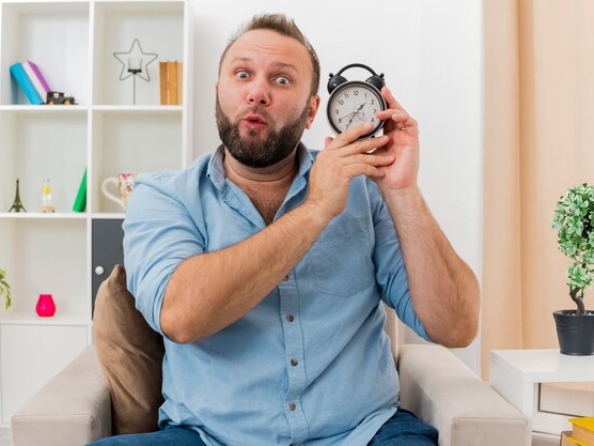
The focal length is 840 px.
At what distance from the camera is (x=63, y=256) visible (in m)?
3.53

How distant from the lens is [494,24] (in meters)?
3.03

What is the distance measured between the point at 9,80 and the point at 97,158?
1.55ft

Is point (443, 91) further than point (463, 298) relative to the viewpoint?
Yes

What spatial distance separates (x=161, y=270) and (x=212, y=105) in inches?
76.3

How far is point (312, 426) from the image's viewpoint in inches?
65.2

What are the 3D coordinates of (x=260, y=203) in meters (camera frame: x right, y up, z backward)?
(-0.08, 0.04, -1.85)

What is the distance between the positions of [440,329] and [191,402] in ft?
1.74

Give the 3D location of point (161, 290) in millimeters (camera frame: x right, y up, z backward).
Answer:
(-254, -126, -1575)

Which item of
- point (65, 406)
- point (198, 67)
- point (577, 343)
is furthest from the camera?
point (198, 67)

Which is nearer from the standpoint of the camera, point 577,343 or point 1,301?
point 577,343

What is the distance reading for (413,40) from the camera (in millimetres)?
3416

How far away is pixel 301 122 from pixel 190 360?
568 mm

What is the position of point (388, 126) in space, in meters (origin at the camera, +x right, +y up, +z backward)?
(0.19, 0.20, -1.71)

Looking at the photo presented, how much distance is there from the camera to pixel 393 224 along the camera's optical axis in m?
1.75

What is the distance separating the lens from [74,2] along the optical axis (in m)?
3.28

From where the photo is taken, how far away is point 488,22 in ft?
10.00

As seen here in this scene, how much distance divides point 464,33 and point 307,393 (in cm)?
200

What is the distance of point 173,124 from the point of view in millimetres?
3463

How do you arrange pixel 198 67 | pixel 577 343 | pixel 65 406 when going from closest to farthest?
1. pixel 65 406
2. pixel 577 343
3. pixel 198 67

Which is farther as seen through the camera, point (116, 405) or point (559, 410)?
point (559, 410)

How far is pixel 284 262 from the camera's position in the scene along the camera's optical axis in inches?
61.4

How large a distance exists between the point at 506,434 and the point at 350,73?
2.09 m
